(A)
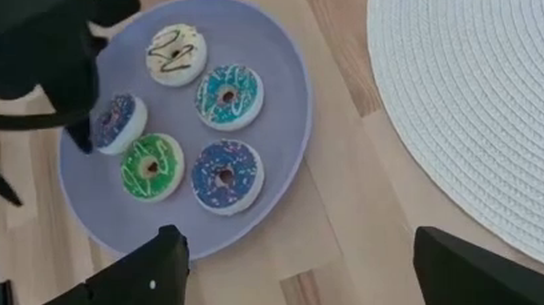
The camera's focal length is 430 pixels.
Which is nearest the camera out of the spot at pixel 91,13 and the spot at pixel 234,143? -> That would be the spot at pixel 91,13.
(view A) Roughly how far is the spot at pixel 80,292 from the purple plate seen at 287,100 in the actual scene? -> Straight line: 23.6 centimeters.
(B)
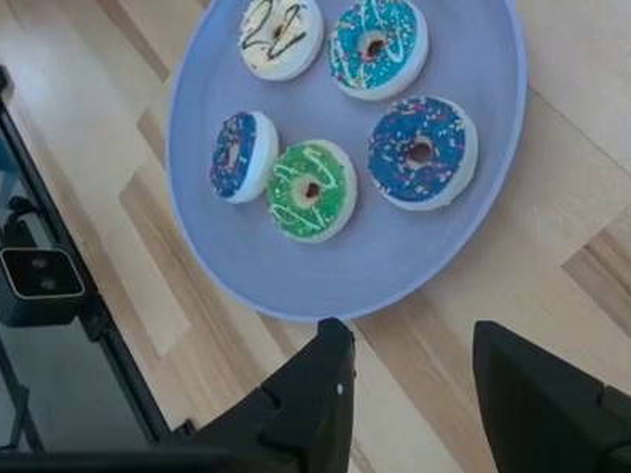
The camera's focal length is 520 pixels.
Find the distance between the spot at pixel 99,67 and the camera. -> About 38.9 centimeters from the camera.
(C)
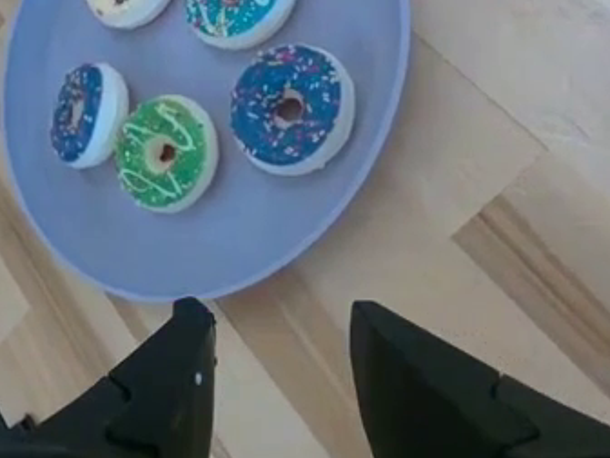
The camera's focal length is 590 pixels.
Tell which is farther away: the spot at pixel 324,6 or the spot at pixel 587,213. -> The farther one is the spot at pixel 324,6.
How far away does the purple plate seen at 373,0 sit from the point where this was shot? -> That's 22.1 centimeters.
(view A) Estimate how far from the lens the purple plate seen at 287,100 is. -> 29.5 centimeters from the camera.
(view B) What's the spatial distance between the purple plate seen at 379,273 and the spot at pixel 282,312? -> My estimate is 4.9 centimeters.
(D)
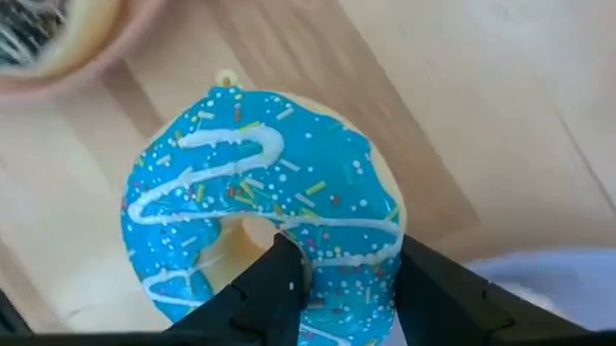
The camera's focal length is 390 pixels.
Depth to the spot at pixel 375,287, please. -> Roughly 9.4 centimeters from the viewpoint.
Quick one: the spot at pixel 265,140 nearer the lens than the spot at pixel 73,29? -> yep
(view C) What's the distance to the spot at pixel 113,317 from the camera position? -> I'd estimate 26.9 centimeters.
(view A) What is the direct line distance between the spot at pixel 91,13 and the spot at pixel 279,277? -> My estimate is 18.0 centimeters.
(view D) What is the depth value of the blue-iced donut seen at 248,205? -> Maybe 9.3 centimeters.
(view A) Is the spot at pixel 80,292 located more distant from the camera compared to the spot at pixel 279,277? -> nope
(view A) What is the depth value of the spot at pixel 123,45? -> The camera is 34.2 centimeters from the spot at pixel 123,45.
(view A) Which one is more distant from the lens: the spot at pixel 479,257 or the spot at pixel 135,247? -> The spot at pixel 135,247 sits farther back.
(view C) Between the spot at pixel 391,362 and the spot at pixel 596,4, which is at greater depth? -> The spot at pixel 596,4 is deeper.
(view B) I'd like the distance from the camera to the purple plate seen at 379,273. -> 22.8 centimeters from the camera.
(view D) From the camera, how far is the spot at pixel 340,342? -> The depth is 10.3 centimeters.
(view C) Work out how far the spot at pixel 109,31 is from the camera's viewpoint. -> Roughly 27.0 centimeters from the viewpoint.
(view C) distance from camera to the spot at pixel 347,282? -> The spot at pixel 347,282 sits about 22.8 centimeters away.
